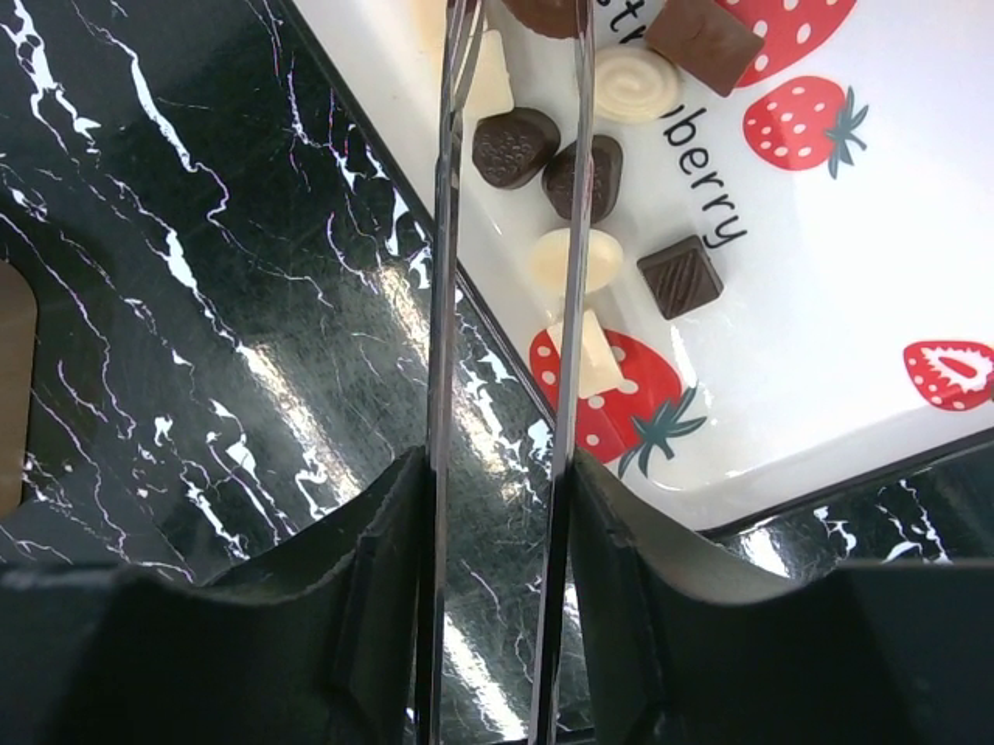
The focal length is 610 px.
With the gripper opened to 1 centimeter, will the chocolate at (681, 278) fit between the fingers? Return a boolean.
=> False
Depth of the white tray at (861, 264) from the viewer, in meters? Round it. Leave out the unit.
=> 0.24
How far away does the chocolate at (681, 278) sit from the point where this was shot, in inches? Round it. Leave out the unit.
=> 9
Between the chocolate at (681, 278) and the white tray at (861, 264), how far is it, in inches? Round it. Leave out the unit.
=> 3
